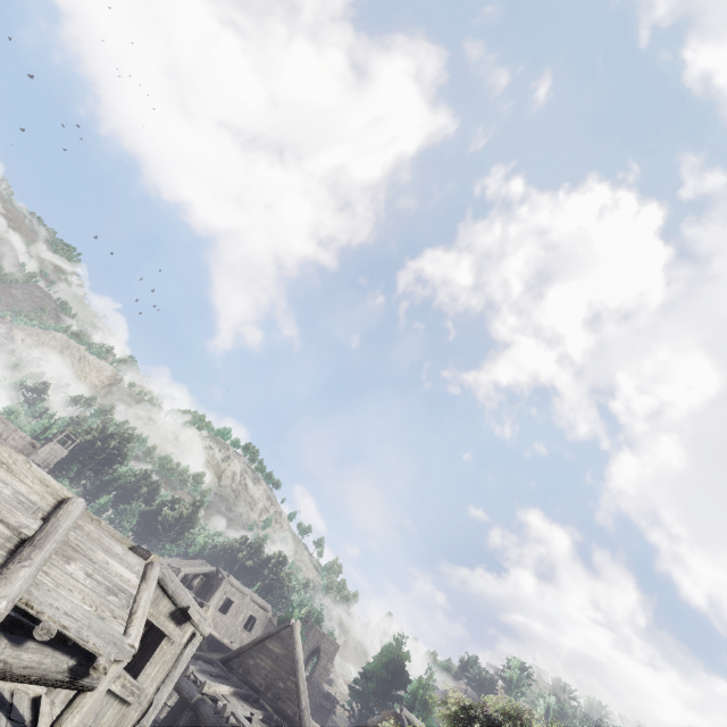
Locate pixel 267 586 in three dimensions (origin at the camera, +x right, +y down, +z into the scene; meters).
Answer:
(-19.72, 45.86, 74.69)

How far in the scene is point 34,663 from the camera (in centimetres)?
607

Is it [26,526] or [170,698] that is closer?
[26,526]

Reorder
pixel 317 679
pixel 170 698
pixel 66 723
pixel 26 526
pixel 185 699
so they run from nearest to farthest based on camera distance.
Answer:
pixel 66 723, pixel 26 526, pixel 185 699, pixel 170 698, pixel 317 679

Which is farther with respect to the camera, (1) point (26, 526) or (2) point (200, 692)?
(2) point (200, 692)

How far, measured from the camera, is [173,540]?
60.8 metres

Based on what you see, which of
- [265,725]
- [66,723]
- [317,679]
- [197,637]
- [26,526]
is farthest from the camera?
[317,679]

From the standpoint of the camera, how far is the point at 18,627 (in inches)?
421

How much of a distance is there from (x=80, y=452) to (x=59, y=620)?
3369 inches

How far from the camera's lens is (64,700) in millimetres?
7836

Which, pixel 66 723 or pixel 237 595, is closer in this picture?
pixel 66 723

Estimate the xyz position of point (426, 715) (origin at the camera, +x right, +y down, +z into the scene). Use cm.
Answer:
(480, 2675, 2766)

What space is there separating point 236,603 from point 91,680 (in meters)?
23.1

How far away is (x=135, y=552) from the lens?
10477 mm

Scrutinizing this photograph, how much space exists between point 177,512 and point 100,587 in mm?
64765

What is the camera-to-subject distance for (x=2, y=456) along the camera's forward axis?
26.3ft

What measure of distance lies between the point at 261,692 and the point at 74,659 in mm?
13329

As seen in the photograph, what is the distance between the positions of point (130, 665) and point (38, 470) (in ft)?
22.3

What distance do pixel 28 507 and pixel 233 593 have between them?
23076mm

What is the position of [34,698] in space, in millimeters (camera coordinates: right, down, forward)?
(-6775, 6892, 7488)

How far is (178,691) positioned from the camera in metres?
15.5

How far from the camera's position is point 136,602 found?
7957 millimetres

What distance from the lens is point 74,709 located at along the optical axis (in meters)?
6.34
